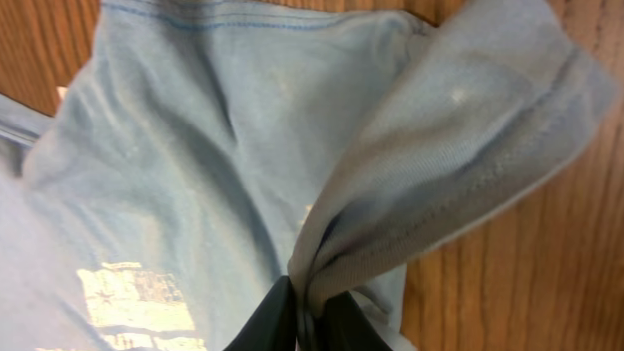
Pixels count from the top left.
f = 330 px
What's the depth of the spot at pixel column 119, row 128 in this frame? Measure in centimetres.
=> 16.7 cm
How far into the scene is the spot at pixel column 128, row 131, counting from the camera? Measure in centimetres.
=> 16.7 cm
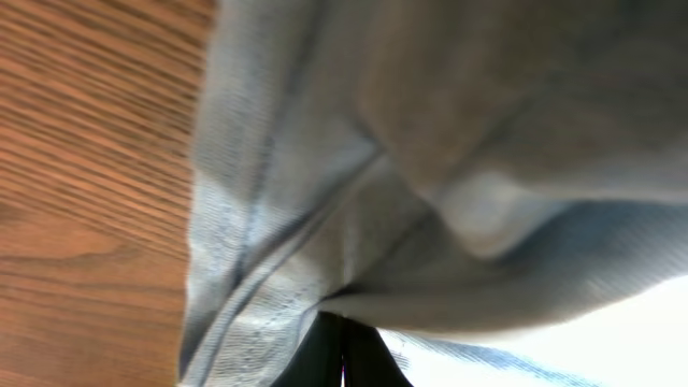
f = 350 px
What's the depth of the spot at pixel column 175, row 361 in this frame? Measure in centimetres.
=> 13.3 cm
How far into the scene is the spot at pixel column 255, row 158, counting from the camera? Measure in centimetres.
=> 7.2 cm
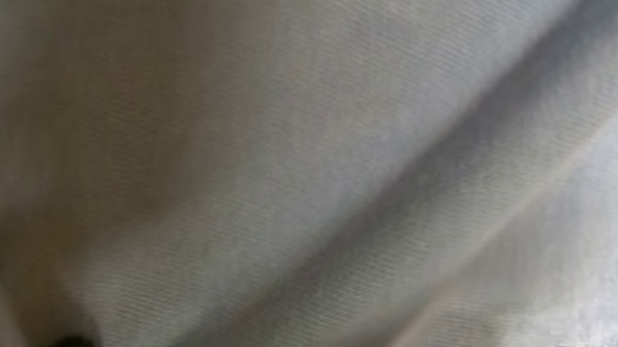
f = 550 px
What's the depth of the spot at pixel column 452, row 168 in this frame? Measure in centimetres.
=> 10.1 cm
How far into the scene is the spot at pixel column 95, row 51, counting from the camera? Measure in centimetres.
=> 8.6 cm
